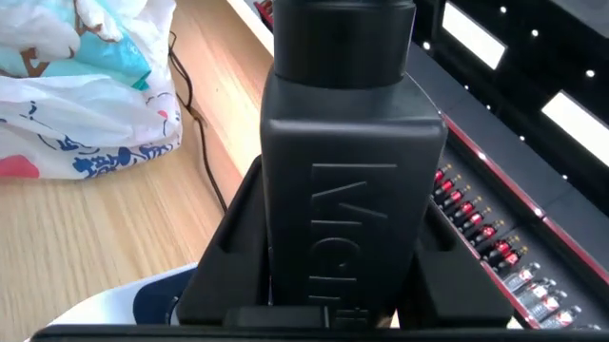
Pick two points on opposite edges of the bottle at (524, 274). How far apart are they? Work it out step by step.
Real size ≈ 22.7 cm
Endpoints: (506, 286), (539, 265)
Apparent size = √((539 − 506)² + (286 − 265)²) = 39 px
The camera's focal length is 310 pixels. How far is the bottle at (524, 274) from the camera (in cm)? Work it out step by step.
Distance from the camera = focal length × real size ÷ apparent size = 310 × 22.7 ÷ 39 = 180.4 cm
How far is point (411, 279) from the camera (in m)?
0.076
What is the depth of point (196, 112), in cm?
54.6
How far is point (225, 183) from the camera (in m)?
0.428
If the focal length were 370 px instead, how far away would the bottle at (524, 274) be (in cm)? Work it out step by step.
Distance from the camera = focal length × real size ÷ apparent size = 370 × 22.7 ÷ 39 = 215.4 cm
